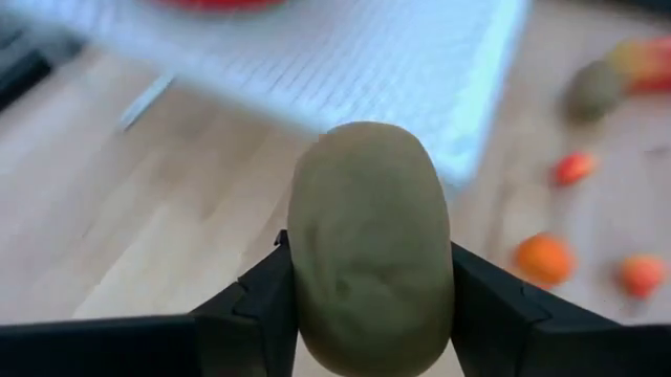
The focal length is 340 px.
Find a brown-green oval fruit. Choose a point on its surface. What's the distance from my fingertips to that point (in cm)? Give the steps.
Where the fingertips would meet: pixel (369, 251), depth ≈ 11.0 cm
Brown-green oval fruit: pixel (371, 252), depth ≈ 8.2 cm
Forward = object depth - fingertip depth = 8.2 - 11.0 = -2.8 cm
Right of the fingertips ≈ -0.2 cm
Down from the fingertips ≈ -0.4 cm
Total distance = √(forward² + right² + down²) = √((-2.8)² + (-0.2)² + (-0.4)²) = 2.8 cm
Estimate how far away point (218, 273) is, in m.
0.28
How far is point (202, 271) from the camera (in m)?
0.28
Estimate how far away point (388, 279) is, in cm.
8.1
